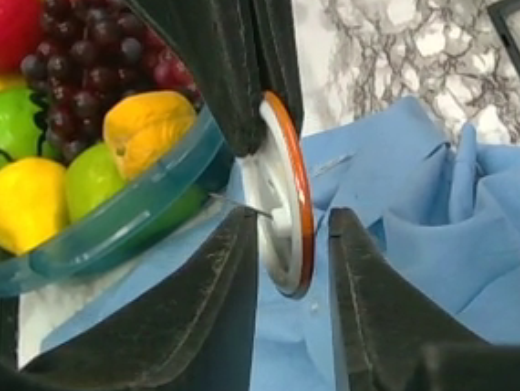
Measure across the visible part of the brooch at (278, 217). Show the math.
Physical span ~ 4.0 cm
Edges: (266, 92), (287, 295)
Apparent span = sqrt((287 - 266)**2 + (295 - 92)**2) = 204 px
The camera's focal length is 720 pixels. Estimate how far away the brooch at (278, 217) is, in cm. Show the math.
Distance = focal length * physical span / apparent span = 720 * 4.0 / 204 = 14.1 cm
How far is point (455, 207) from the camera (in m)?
0.365
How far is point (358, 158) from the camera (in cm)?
43.1
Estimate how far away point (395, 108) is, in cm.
44.5
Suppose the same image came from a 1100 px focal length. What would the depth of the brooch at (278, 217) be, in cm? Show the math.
Distance = focal length * physical span / apparent span = 1100 * 4.0 / 204 = 21.6 cm
